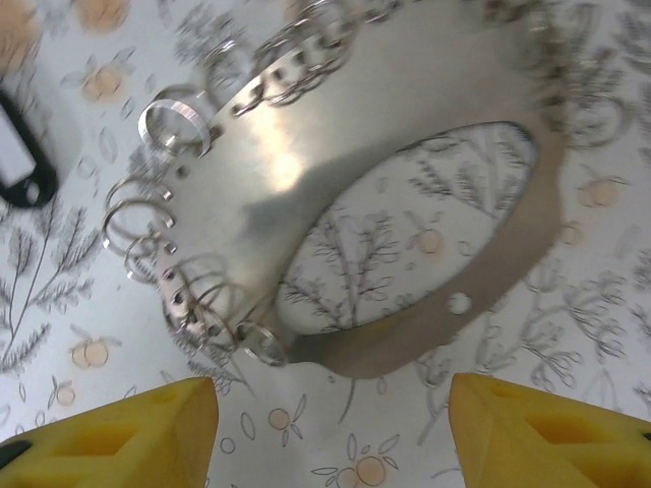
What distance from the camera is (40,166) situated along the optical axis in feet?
0.456

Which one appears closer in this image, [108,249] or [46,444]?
[46,444]

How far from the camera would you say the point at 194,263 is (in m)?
0.147

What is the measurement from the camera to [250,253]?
14.7cm

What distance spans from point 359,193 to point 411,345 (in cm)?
6.1

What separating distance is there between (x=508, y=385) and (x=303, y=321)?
0.083 meters

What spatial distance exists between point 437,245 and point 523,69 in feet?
0.237

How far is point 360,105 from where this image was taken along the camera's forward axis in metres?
0.144

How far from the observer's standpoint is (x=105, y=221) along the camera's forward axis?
144 mm

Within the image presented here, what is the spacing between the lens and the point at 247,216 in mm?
146

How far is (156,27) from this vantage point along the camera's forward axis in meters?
0.139

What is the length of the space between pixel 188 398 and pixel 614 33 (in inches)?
7.29

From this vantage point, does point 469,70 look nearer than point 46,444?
No

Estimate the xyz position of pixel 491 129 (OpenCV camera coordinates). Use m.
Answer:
(0.061, -0.042, 0.147)

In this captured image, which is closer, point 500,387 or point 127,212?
point 500,387

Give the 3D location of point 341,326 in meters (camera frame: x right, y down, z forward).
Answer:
(0.005, 0.032, 0.151)

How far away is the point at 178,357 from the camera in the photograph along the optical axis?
15.0 centimetres
